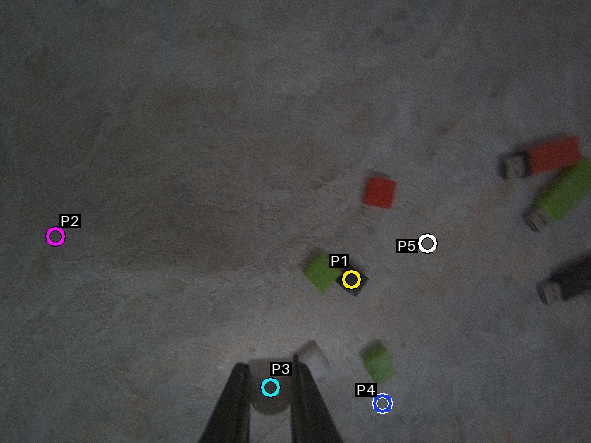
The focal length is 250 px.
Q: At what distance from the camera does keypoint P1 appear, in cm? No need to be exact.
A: 16 centimeters.
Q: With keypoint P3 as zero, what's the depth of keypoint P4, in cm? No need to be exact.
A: 10 centimeters.
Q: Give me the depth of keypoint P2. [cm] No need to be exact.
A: 13 centimeters.
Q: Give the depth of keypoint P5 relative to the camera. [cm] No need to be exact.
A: 17 centimeters.
